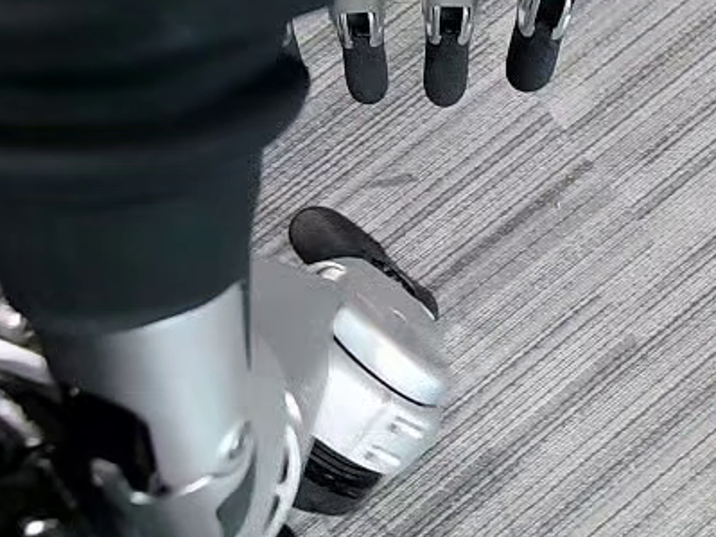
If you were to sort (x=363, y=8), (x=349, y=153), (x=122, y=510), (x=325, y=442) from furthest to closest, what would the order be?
(x=349, y=153) → (x=325, y=442) → (x=363, y=8) → (x=122, y=510)

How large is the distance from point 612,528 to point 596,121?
0.417 m

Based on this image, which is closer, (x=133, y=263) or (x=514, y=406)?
(x=133, y=263)

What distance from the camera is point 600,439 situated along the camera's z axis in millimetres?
578

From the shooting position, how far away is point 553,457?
57.9 cm

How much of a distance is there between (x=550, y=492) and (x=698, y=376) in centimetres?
19.4

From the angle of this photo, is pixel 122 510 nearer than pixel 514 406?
Yes

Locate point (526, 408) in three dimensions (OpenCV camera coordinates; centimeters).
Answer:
(17.2, 14.1, 57.8)

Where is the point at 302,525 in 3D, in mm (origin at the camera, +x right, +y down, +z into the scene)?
(-53, 251, 584)

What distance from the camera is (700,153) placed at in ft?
1.914

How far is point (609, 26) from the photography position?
22.93 inches

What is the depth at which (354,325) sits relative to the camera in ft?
0.923

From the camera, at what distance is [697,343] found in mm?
576

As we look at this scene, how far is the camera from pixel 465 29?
0.169m

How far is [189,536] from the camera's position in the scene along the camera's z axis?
0.426 feet

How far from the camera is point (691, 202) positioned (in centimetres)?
58.3

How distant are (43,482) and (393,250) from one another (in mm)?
479

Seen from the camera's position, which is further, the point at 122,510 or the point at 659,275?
the point at 659,275

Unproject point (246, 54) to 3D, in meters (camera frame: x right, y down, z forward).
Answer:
(-0.010, -0.020, 0.053)

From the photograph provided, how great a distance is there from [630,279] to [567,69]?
0.232m

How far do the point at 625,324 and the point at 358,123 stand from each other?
1.132 ft

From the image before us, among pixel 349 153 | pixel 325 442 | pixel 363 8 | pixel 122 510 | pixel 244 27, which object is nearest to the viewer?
pixel 244 27

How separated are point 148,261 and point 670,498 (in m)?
0.655
